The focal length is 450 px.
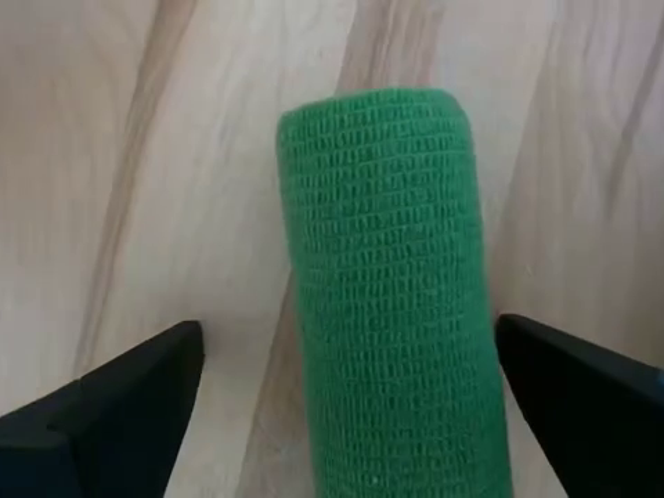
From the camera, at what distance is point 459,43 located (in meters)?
0.105

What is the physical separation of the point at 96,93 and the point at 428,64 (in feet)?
0.253

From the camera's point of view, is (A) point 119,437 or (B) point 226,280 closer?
(A) point 119,437

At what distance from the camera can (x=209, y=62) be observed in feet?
0.334

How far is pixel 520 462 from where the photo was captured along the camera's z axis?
0.106 meters

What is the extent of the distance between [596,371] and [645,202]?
0.167 feet

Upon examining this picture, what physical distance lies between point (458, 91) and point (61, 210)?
0.096 m

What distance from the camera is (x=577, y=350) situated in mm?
86

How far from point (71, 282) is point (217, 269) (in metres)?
0.035

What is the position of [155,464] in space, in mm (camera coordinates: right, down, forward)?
(-32, 40, 80)

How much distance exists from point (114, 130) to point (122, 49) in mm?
19

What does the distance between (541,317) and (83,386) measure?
0.096 m

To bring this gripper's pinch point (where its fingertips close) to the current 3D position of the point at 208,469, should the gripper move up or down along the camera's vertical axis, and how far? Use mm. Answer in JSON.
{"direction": "down", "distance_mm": 32}

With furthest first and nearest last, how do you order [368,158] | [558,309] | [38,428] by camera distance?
[558,309] → [368,158] → [38,428]

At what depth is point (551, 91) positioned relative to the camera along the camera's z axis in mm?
106

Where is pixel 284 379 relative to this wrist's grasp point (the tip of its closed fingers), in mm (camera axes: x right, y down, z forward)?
(-15, 10, -6)

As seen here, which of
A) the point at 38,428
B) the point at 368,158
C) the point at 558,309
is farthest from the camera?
the point at 558,309

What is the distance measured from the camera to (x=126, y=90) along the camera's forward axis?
10.1 cm

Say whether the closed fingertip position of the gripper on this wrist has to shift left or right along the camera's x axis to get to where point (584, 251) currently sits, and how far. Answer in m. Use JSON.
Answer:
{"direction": "right", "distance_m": 0.055}

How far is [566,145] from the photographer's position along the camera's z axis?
106 millimetres

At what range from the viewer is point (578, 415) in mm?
82

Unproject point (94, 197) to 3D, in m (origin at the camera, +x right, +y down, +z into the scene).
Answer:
(-0.055, -0.012, 0.101)

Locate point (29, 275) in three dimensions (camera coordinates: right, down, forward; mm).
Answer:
(-71, 6, 100)

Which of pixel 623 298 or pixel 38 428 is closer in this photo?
pixel 38 428

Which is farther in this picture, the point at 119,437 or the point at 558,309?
the point at 558,309

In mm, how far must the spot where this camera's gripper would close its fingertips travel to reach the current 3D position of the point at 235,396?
30

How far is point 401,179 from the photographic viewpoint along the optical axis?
0.078 metres
